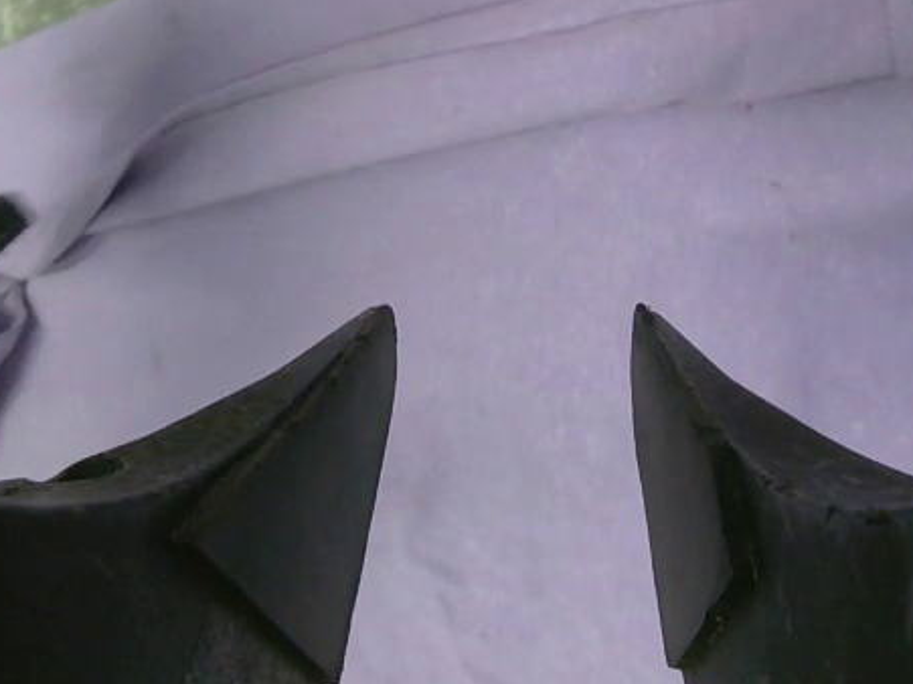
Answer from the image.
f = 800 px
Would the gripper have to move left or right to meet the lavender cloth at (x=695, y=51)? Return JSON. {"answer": "right"}
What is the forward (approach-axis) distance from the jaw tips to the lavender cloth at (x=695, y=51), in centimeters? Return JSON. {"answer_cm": 9.9}
